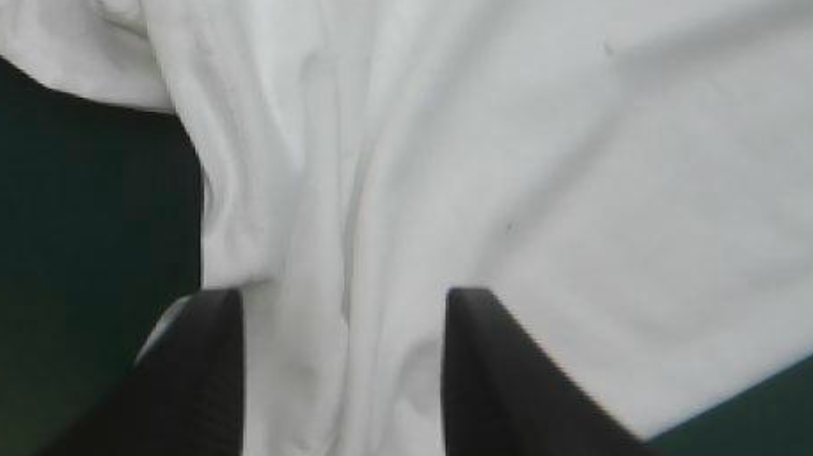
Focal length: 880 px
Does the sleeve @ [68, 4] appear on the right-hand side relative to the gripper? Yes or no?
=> no
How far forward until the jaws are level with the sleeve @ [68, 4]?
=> 8.2in
